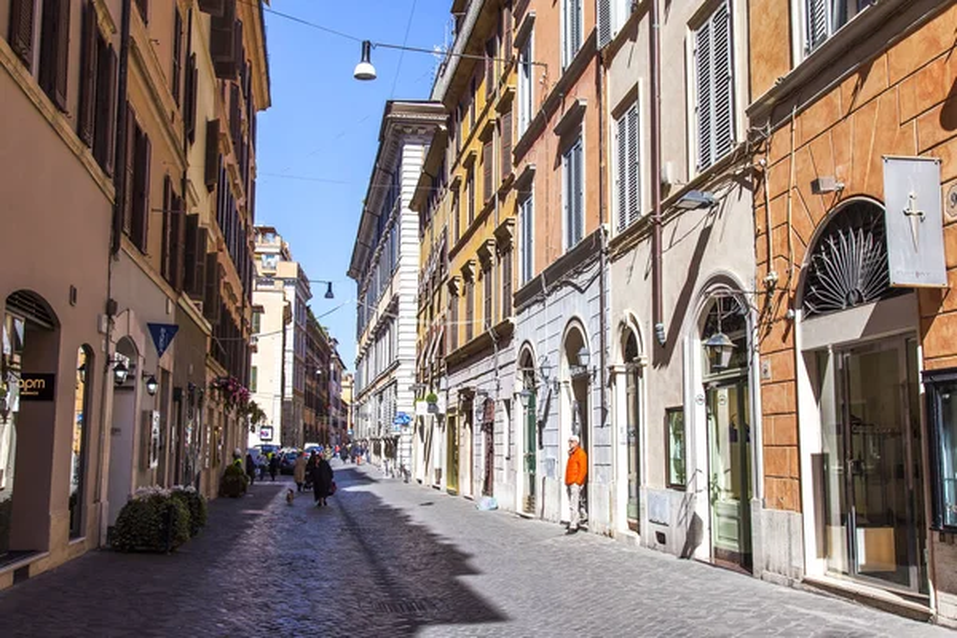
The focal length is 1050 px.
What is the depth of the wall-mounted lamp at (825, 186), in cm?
998.4
